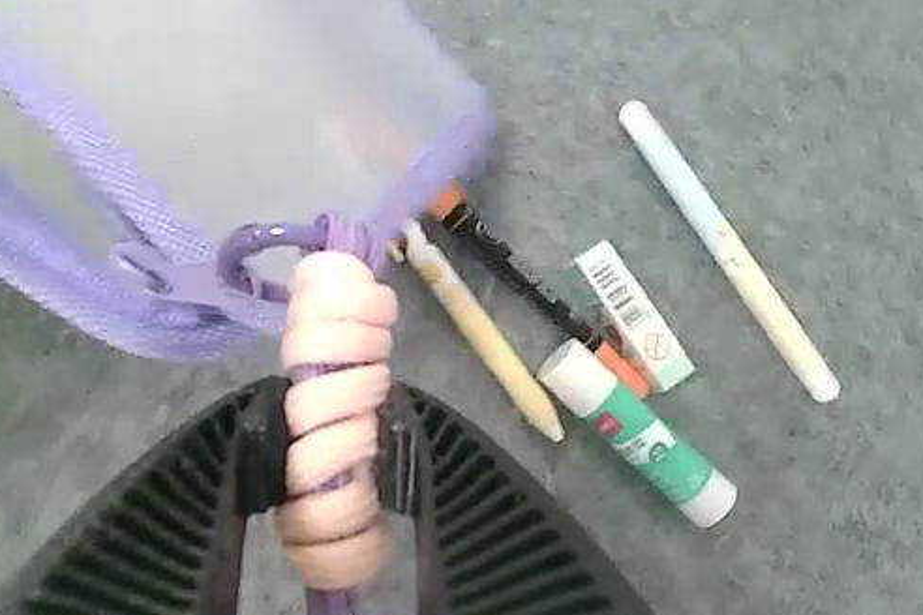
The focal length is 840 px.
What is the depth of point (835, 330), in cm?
35.2
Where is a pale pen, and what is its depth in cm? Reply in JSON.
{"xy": [725, 255], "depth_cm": 33.8}
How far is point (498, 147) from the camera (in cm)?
33.7
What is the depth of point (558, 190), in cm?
33.8
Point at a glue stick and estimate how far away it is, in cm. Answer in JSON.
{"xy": [642, 441], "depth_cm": 30.0}
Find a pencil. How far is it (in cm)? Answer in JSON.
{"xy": [483, 330], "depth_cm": 30.6}
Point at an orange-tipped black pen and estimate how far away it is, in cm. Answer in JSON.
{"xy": [518, 276], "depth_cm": 31.8}
